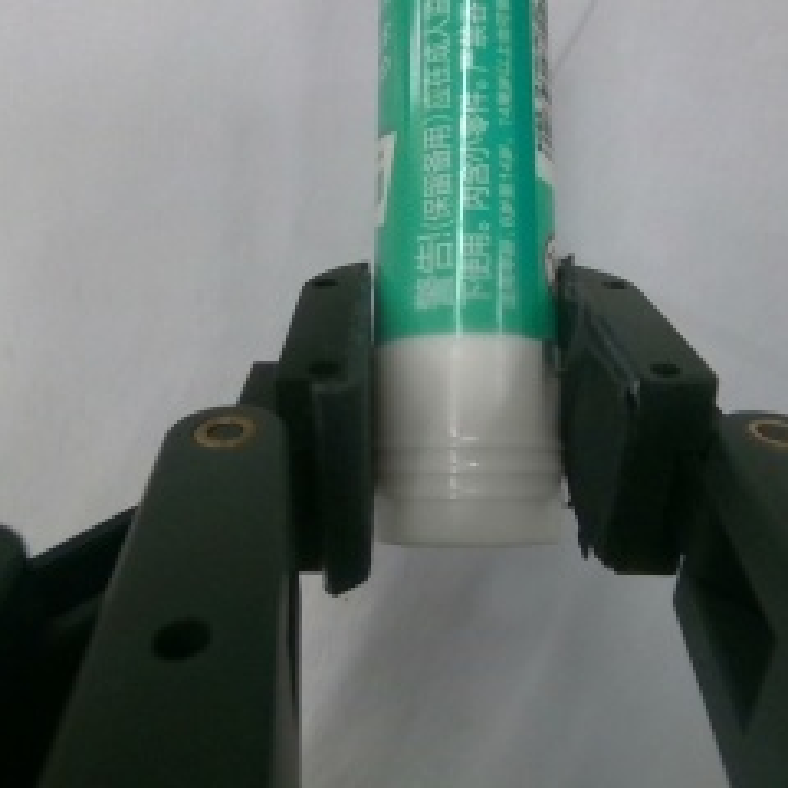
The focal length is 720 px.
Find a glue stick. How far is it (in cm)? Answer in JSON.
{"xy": [467, 467], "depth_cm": 8.6}
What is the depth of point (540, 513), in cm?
8.9
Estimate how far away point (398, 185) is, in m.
0.097
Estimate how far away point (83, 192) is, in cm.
14.8
